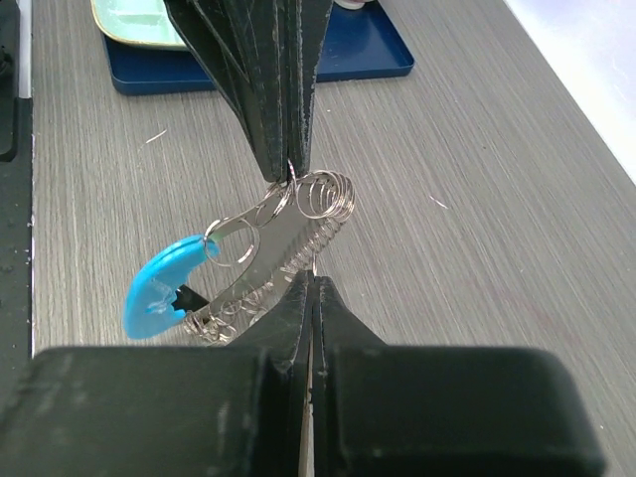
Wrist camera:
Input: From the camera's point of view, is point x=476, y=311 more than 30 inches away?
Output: no
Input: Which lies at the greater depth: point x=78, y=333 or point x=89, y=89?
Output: point x=89, y=89
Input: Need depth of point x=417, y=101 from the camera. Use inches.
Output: 19.1
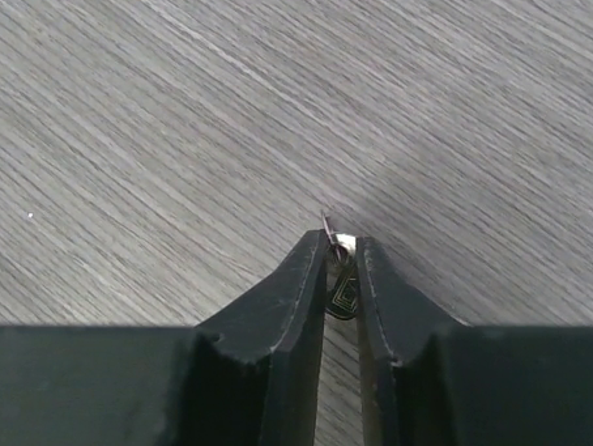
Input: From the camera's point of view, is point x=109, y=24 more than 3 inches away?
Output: yes
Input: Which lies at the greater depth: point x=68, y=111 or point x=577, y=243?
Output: point x=68, y=111
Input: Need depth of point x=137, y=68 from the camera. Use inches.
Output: 6.9
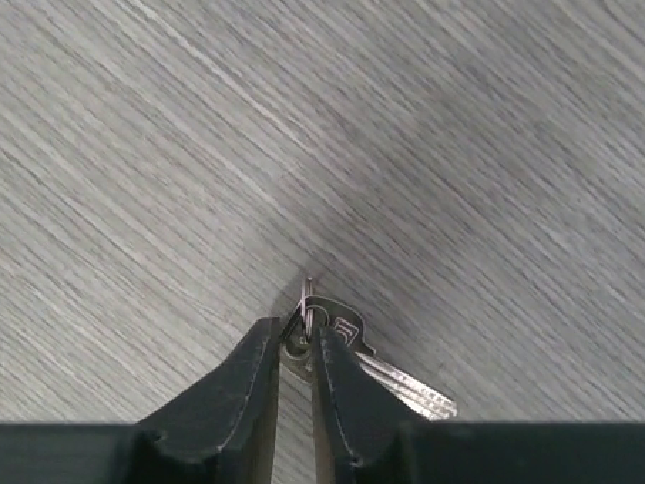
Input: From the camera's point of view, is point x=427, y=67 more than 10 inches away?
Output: no
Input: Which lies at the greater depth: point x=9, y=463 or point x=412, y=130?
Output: point x=412, y=130
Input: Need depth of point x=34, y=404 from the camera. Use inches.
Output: 6.3
